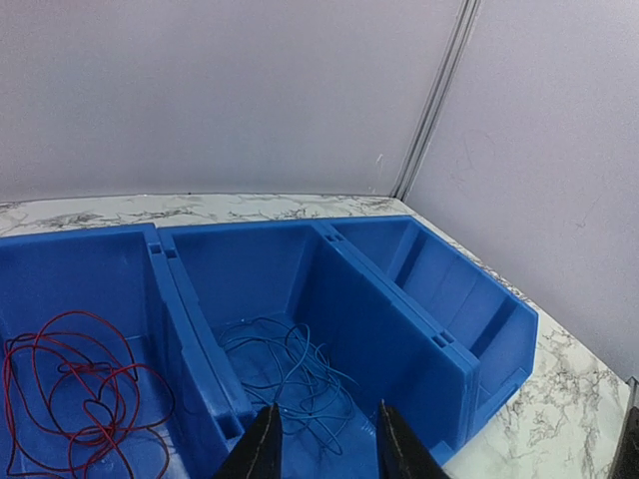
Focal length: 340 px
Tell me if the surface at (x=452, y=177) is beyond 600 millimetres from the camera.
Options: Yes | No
Yes
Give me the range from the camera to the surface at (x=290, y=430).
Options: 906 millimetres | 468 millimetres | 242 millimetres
242 millimetres
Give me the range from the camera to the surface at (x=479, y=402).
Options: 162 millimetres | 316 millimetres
316 millimetres
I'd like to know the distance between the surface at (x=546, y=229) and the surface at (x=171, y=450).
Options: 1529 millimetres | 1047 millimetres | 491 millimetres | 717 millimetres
717 millimetres
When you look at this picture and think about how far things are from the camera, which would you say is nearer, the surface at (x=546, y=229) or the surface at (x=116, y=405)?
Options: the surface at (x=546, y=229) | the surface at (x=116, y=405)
the surface at (x=116, y=405)
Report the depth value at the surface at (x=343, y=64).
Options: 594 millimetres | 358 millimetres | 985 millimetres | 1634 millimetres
594 millimetres
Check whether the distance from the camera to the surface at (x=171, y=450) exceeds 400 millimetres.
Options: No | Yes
No
